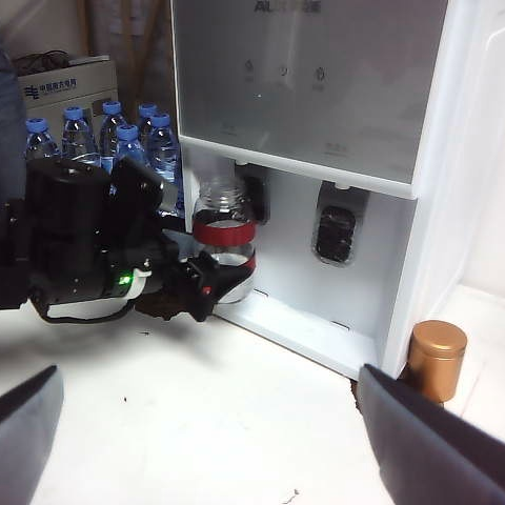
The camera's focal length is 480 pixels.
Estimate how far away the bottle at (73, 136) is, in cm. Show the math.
Actual span ≈ 5.3 cm
Edges: (62, 136), (93, 136)
Apparent span = 93 − 62 = 31 px
Depth = focal length × actual span / apparent span = 480 × 5.3 / 31 = 82.1 cm
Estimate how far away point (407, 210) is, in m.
0.39
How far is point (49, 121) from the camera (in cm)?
200.1
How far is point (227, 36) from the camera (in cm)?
39.3
